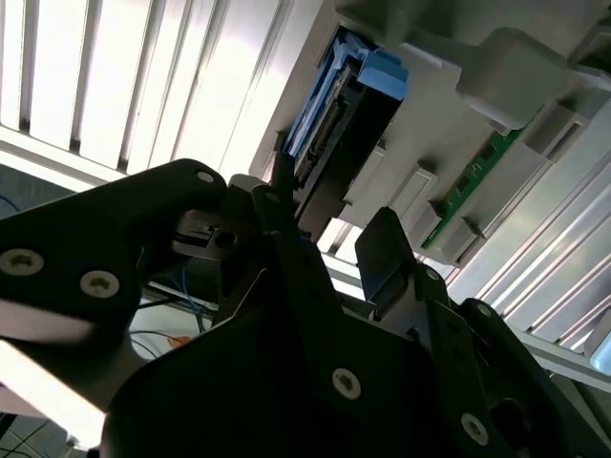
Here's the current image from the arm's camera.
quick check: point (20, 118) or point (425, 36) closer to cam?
Comparing point (20, 118) with point (425, 36), the nearer to the camera is point (425, 36).
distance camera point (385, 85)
The depth of point (385, 85) is 122 millimetres.
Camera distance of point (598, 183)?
The camera is separated from point (598, 183) by 311 millimetres.
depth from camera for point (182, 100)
Point (182, 100) lies at roughly 288 millimetres from the camera.
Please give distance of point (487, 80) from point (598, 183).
The Euclidean distance from point (487, 80) to point (598, 183) measures 248 millimetres.
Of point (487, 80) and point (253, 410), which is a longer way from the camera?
Between point (487, 80) and point (253, 410), the greater distance from the camera belongs to point (487, 80).
